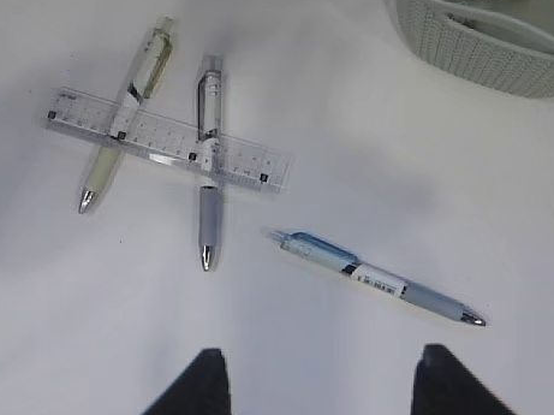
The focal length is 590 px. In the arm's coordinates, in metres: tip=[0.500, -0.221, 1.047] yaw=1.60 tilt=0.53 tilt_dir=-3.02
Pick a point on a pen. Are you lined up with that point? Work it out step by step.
Pen: at (304, 244)
Where the gripper would land: (329, 319)
Error right in the image ≈ -0.016 m
Error up in the image ≈ 0.048 m
Image right, in the arm's axes = (cos(yaw), sin(yaw)) = (cos(1.60), sin(1.60)) = (-0.029, 1.000)
Image up, in the arm's axes = (-sin(yaw), cos(yaw)) = (-1.000, -0.029)
Move = error right × image right + error up × image up = -0.016 × (-0.029, 1.000) + 0.048 × (-1.000, -0.029) = (-0.048, -0.017) m
Goal = tip + move = (0.500, -0.221) + (-0.048, -0.017) = (0.452, -0.238) m
Length of the move = √((-0.048)² + (-0.017)²) = 0.051 m
Lined up (within 0.02 m)? 0.051 ≥ 0.02, so no
